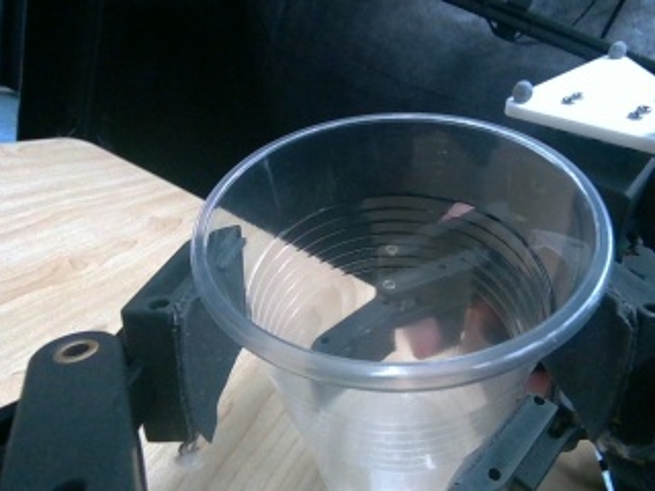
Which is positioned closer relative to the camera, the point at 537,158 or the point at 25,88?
the point at 537,158

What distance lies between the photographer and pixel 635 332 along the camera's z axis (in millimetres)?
70

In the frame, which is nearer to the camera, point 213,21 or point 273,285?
point 273,285

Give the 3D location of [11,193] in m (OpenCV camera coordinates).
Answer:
(-0.256, -0.042, 0.364)

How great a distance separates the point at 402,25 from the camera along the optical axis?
3.201ft

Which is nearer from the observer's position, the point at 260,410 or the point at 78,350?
the point at 78,350

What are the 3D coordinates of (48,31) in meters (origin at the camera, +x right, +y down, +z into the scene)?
(-0.707, -0.543, 1.134)

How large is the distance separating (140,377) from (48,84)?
4.593ft

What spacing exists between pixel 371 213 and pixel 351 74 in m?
1.02

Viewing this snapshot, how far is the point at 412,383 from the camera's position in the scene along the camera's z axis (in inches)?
2.39

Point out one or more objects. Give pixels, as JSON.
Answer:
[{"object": "clear ribbed plastic cup", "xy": [400, 254]}]

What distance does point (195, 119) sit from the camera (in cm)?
122.6

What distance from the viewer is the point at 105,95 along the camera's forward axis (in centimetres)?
122.4

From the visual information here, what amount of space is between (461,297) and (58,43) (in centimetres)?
135.4

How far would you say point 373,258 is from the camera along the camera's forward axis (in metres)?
0.14

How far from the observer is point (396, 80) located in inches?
40.73

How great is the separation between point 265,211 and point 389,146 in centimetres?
3.9

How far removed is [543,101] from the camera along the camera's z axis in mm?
176
